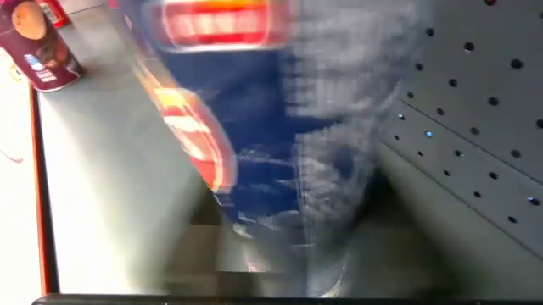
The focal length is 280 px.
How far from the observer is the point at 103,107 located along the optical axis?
14.00 inches

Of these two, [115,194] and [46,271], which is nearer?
[46,271]

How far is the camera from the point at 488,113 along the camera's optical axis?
0.591ft

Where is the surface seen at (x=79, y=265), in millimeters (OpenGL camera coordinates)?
(-149, -88, -217)

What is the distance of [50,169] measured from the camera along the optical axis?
0.29 m

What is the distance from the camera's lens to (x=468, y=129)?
0.20 meters

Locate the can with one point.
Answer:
[280,145]

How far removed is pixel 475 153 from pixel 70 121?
0.42 metres

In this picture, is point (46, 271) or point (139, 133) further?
point (139, 133)

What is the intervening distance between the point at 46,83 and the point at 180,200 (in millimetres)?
297

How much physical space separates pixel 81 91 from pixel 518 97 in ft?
1.54

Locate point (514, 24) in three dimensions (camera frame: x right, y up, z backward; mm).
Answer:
(131, 69, -149)

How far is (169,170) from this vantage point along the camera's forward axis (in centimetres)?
27.4

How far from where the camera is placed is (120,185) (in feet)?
0.87

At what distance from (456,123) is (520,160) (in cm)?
4.4

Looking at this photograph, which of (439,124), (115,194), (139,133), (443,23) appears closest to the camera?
(443,23)

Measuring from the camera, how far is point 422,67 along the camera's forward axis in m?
0.21

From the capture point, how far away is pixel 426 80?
0.679ft
